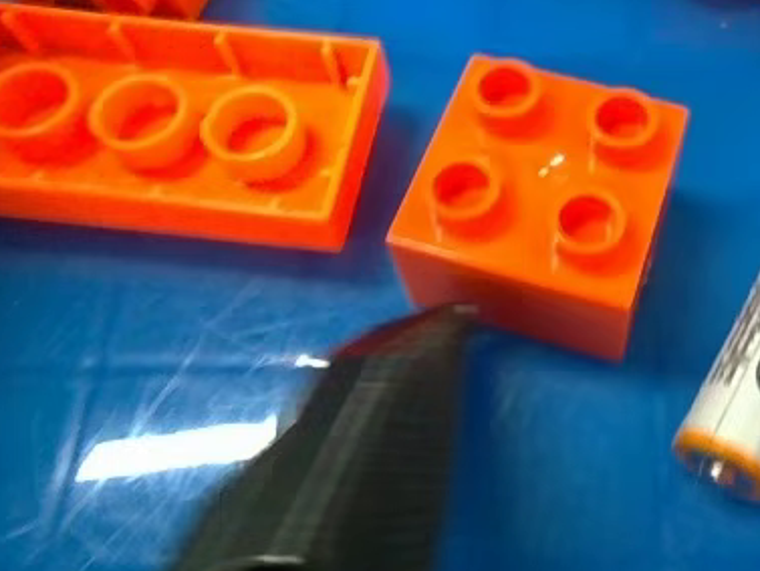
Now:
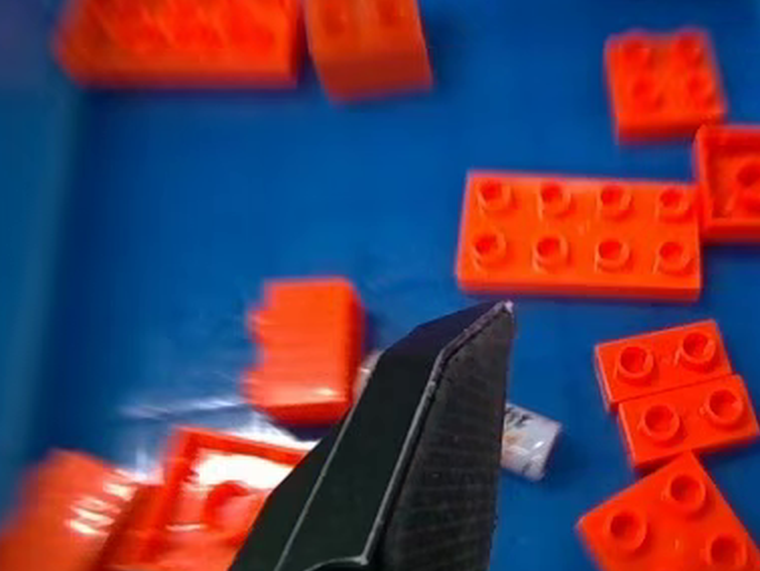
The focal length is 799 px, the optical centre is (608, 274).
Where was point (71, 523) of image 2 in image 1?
out of view
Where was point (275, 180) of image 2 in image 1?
hidden
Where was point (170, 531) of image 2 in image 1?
out of view
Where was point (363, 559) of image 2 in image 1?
on the gripper
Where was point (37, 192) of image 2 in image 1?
out of view
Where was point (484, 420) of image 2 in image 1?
on the gripper
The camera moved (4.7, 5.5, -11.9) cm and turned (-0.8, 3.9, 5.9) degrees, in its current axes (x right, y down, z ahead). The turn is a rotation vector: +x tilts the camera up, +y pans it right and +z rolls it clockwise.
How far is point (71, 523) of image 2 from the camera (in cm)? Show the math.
In image 1: out of view, so can't triangulate
Estimated depth ≈ 15.4 cm
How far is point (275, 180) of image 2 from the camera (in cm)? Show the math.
In image 1: hidden, so can't triangulate
Estimated depth ≈ 20.6 cm
